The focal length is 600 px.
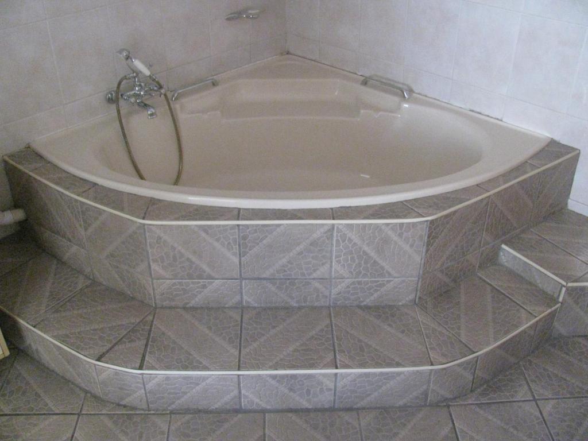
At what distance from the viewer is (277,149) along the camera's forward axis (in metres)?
2.62

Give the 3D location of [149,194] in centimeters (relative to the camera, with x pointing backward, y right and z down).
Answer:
(-184, -44, -8)

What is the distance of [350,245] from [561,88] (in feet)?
3.20

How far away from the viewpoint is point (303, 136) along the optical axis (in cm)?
260

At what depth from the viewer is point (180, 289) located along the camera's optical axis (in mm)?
1852

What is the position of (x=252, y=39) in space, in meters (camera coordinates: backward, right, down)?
(-2.74, -0.19, -0.82)

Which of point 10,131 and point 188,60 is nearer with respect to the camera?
point 10,131

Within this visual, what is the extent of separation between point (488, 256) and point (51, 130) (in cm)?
160

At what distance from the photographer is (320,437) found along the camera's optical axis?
1.68 meters

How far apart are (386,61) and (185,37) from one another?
844 mm

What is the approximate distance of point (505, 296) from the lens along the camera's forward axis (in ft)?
6.37

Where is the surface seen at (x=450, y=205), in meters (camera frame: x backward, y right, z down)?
(-1.80, 0.47, -0.05)

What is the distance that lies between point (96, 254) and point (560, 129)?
165 cm

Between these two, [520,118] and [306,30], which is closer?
[520,118]

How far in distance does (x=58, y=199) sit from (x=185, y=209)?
17.5 inches

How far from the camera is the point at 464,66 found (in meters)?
2.30

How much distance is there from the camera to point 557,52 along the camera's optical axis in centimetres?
204

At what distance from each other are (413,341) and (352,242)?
343 millimetres

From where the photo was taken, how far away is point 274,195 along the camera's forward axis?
71.5 inches

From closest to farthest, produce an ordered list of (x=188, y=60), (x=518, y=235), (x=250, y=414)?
(x=250, y=414)
(x=518, y=235)
(x=188, y=60)

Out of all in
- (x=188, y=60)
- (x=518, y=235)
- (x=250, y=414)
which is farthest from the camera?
(x=188, y=60)

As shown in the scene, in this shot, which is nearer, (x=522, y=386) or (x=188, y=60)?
(x=522, y=386)

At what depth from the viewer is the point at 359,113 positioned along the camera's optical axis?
2.54 metres
